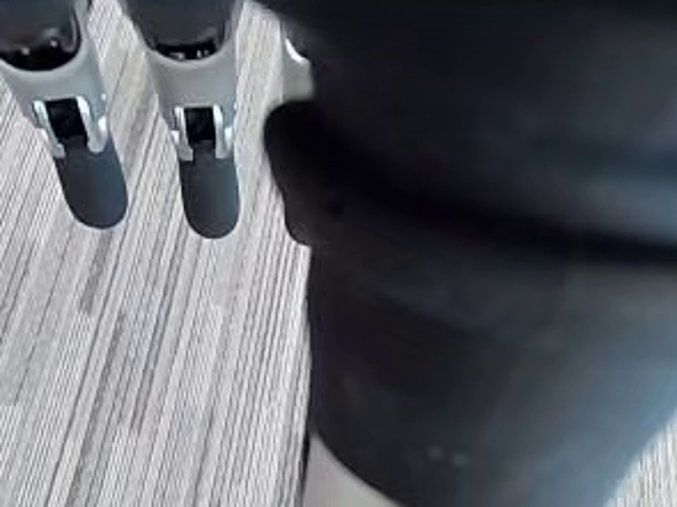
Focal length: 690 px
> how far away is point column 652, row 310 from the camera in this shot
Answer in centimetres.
5.3 centimetres
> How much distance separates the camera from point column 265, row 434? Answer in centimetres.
64.8 centimetres
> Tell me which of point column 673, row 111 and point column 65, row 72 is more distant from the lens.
point column 65, row 72
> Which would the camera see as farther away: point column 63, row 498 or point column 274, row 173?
point column 63, row 498
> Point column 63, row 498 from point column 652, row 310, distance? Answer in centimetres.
57.6 centimetres
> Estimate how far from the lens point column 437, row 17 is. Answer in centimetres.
4.9 centimetres
